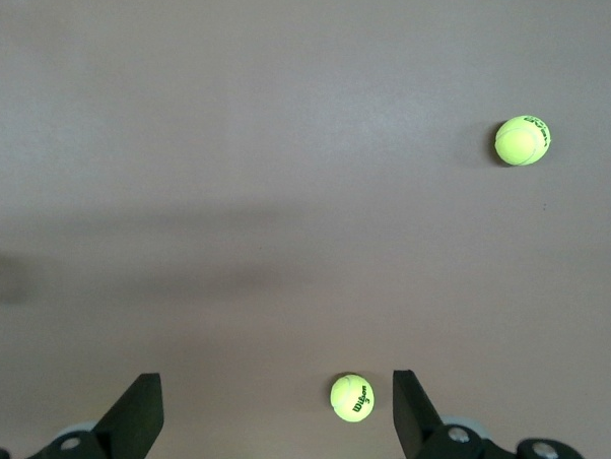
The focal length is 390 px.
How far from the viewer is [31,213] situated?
60.2 cm

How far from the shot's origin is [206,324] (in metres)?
0.633

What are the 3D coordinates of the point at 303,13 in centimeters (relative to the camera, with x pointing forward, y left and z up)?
(54.4, 0.2, 29.9)

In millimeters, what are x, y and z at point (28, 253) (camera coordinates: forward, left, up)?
(614, 438, -38)

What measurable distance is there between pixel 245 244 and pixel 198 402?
0.952 feet

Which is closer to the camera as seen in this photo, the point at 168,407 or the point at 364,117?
the point at 364,117

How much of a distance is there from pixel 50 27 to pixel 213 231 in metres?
0.366

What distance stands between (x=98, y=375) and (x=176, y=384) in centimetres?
13.1

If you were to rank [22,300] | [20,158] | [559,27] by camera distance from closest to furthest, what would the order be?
[559,27] → [20,158] → [22,300]

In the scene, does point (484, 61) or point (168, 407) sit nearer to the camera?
point (484, 61)

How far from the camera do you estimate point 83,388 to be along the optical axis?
0.657 metres

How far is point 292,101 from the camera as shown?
566 mm

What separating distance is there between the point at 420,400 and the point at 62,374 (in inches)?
28.29

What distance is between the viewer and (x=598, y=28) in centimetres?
54.3

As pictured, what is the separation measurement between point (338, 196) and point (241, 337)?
277mm

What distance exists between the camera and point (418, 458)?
0.313 feet

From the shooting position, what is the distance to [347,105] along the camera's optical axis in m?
0.567

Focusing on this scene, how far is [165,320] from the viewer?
2.075ft

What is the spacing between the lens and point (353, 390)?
602 millimetres

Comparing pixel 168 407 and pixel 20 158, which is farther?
pixel 168 407

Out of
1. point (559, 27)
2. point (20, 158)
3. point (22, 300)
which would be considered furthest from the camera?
point (22, 300)

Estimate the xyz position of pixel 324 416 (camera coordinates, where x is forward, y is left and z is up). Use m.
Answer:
(0.662, -0.032, -0.319)

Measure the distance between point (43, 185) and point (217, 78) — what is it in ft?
1.031
